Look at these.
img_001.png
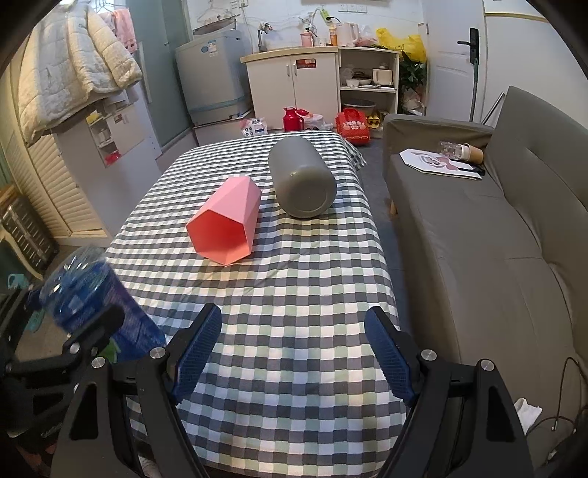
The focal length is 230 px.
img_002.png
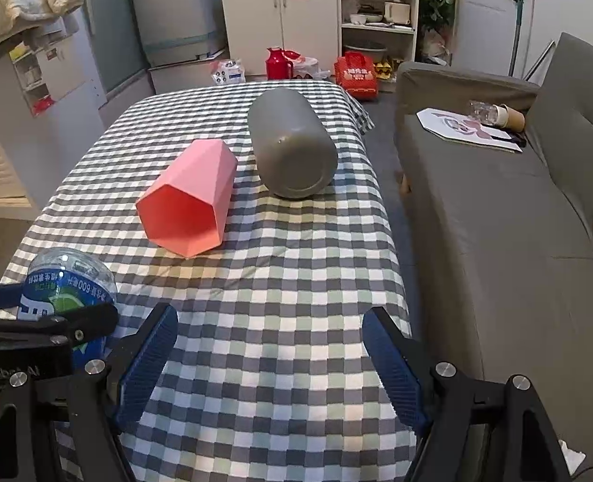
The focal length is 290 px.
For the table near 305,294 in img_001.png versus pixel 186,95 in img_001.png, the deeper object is pixel 186,95 in img_001.png.
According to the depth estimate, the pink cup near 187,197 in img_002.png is 18.1 centimeters from the camera.
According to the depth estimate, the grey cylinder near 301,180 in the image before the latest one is 22.6 centimeters from the camera.
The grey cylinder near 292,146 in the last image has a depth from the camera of 21.7 centimeters.
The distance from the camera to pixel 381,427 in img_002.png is 13.4 centimeters.
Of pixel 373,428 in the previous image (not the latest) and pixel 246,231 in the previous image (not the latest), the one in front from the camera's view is pixel 373,428 in the previous image (not the latest).
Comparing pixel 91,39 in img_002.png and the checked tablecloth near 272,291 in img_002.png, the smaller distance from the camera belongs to the checked tablecloth near 272,291 in img_002.png.
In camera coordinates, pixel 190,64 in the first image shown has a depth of 122.5 centimeters.
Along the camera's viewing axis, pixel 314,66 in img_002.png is 140.2 centimeters out.
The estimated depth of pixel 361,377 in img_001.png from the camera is 13.8 centimeters.
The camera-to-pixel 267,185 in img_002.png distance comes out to 24.2 centimeters.
